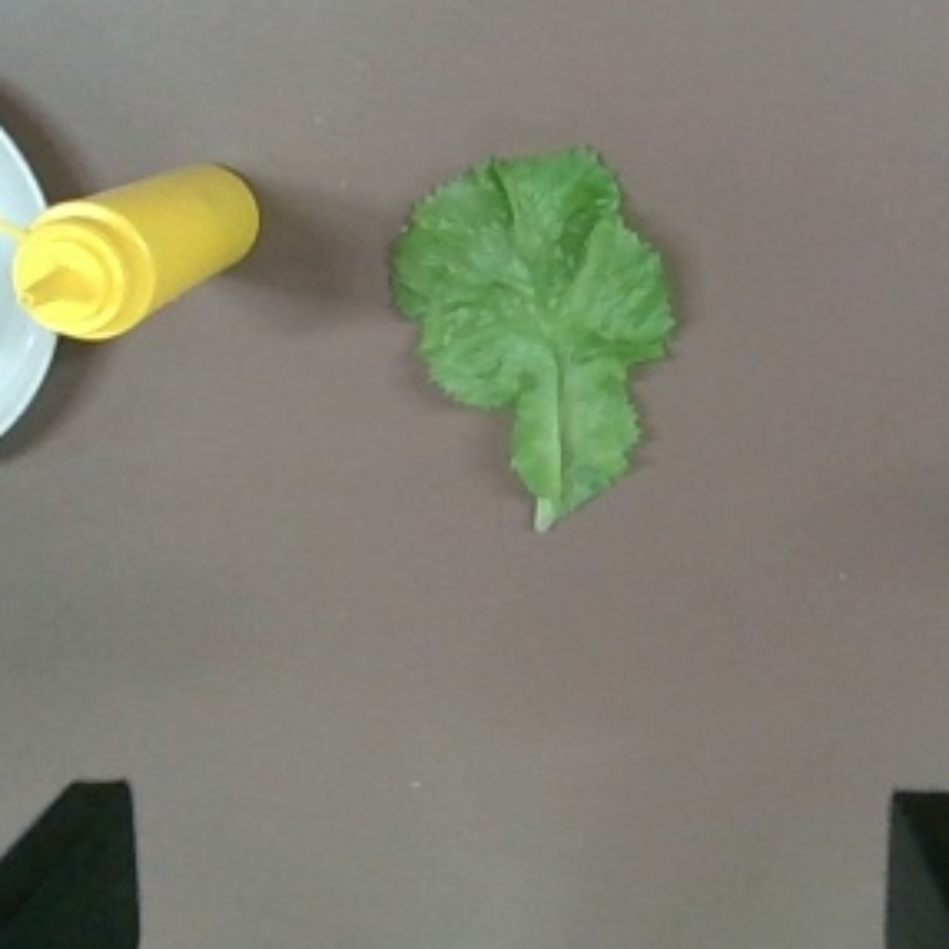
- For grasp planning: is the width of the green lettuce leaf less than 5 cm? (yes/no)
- no
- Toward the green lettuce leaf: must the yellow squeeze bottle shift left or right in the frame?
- right
